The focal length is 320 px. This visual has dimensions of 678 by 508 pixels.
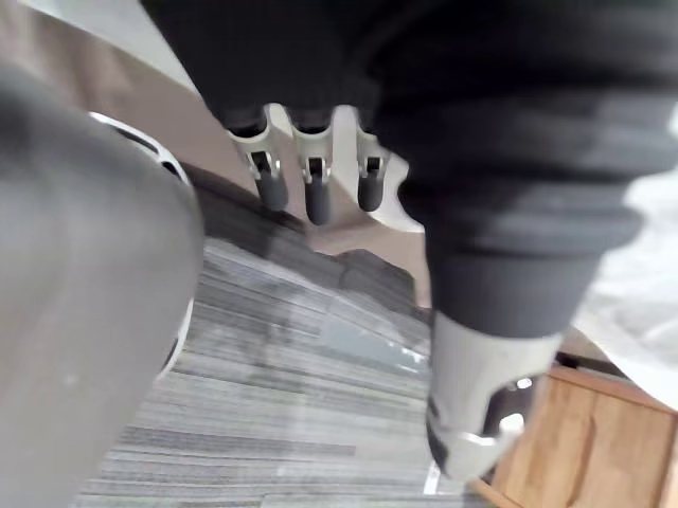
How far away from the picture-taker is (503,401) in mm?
74

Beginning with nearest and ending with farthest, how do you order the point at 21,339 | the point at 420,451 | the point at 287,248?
1. the point at 21,339
2. the point at 287,248
3. the point at 420,451

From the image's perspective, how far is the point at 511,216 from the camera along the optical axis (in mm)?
55

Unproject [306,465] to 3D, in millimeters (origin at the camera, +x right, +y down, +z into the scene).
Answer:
(-88, 406, 651)

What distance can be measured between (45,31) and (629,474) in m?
1.056

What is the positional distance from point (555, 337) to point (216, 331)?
0.563 metres

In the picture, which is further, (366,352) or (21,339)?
(366,352)

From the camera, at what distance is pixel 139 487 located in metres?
0.502

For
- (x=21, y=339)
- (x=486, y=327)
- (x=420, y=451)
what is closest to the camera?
(x=486, y=327)

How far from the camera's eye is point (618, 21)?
42mm

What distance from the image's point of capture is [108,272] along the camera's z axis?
143mm

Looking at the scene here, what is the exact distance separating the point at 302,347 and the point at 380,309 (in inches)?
7.74

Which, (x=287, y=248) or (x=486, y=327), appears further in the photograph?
(x=287, y=248)

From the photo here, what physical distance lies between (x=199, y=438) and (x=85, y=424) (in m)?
0.470

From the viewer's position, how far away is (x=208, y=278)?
0.539 metres

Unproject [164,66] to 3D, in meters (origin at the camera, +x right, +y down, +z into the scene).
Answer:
(-0.087, -0.093, 0.151)

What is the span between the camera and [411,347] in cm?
77.1

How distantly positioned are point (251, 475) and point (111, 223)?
61.3 cm

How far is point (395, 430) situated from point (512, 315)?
800mm

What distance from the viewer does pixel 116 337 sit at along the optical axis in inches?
6.09

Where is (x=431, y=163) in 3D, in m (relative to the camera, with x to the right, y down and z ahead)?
(0.015, -0.019, 0.060)

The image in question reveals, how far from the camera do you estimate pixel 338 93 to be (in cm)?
8.0

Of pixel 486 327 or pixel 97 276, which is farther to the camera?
pixel 97 276
